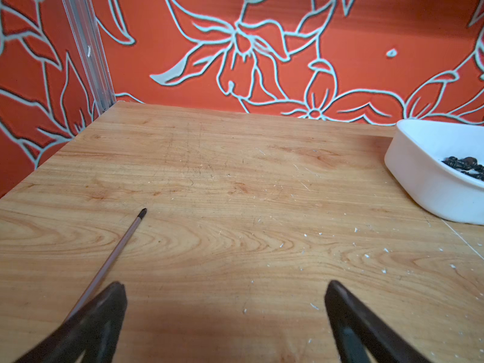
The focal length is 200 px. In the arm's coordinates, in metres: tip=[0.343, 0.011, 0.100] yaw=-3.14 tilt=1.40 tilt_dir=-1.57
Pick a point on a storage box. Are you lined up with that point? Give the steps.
Storage box: pixel (433, 194)
Where the gripper would land if lowered vertically: (218, 352)
Offset right in the picture ≈ 0.262 m
Offset up in the picture ≈ 0.144 m
Picture right, in the arm's axes = (cos(yaw), sin(yaw)) = (cos(-3.14), sin(-3.14)) = (-1.000, -0.002)
Picture up, in the arm's axes = (-sin(yaw), cos(yaw)) = (0.002, -1.000)
Move = offset right * picture right + offset up * picture up = 0.262 * (-1.000, -0.002) + 0.144 * (0.002, -1.000) = (-0.262, -0.145) m
New position = tip + move = (0.343, 0.011) + (-0.262, -0.145) = (0.081, -0.134) m
Distance to move = sqrt((-0.262)^2 + (-0.145)^2) = 0.299 m
Lined up (within 0.02 m)? 0.299 >= 0.02, so no
